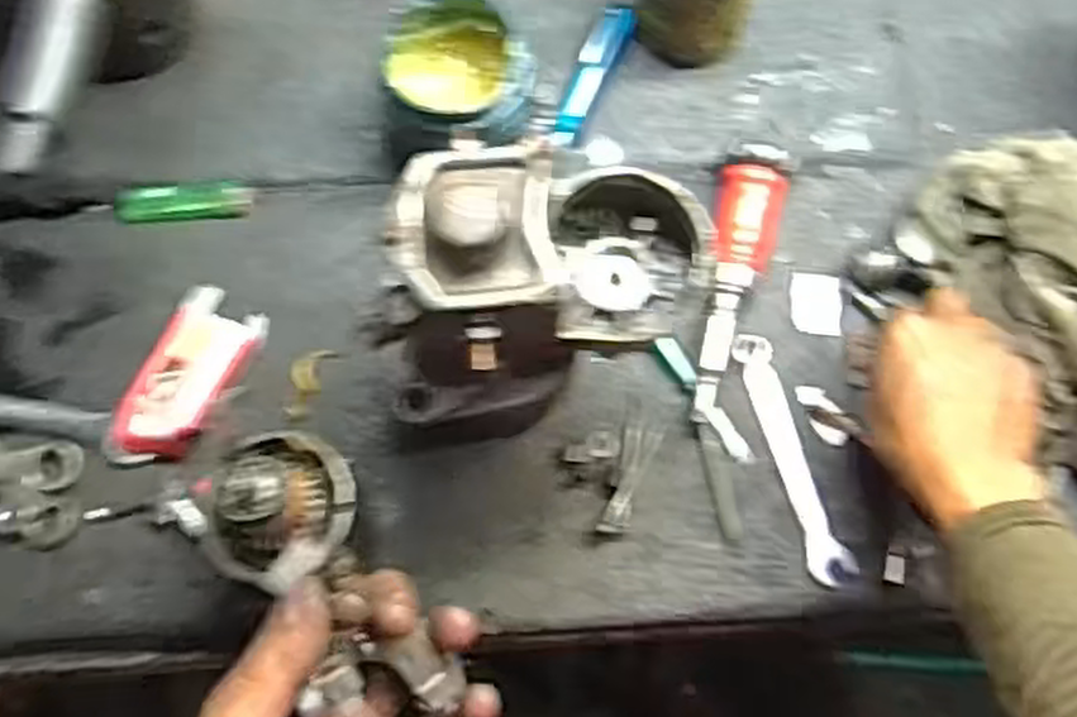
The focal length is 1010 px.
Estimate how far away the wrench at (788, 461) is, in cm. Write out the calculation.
Opposite edges: (740, 336), (841, 589)
Physical size across the view ≈ 16.9 cm
Size in pixels = √((841 - 740)² + (589 - 336)²) = 272 px
Depth = focal length · physical size / size in pixels = 1010 · 16.9 / 272 = 62.8 cm
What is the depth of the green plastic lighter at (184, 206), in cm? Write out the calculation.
Opposite edges: (112, 208), (254, 199)
Physical size across the view ≈ 9.3 cm
Size in pixels = √((254 - 112)² + (208 - 199)²) = 142 px
Depth = focal length · physical size / size in pixels = 1010 · 9.3 / 142 = 66.1 cm
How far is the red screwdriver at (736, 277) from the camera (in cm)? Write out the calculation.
Opposite edges: (748, 147), (713, 428)
Physical size across the view ≈ 18.0 cm
Size in pixels = √((748 - 713)² + (428 - 147)²) = 283 px
Depth = focal length · physical size / size in pixels = 1010 · 18.0 / 283 = 64.2 cm
